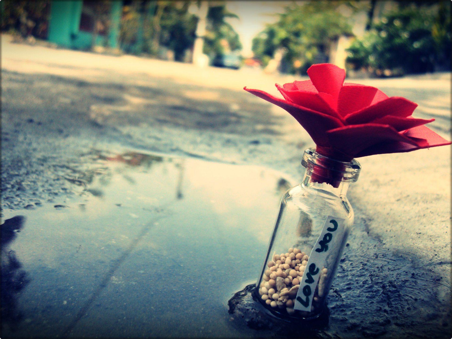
In this picture, how far from the camera is the glass bottle neck at [328, 173], in metres?
0.141 meters.
In this picture, how far from the camera is the red petal at [304, 117], in metres?
0.135 meters.
In this picture, how far from the camera is the white paper label, in metres?
0.147 meters.
In this picture, how far from the camera is the bottle rim, in metres?
0.140 meters.
In this picture, how far from the camera is the pile of tiny beige seeds, in metres?
0.151 meters.
In this picture, how far from the camera is the small glass bottle, in metres?
0.154 meters.
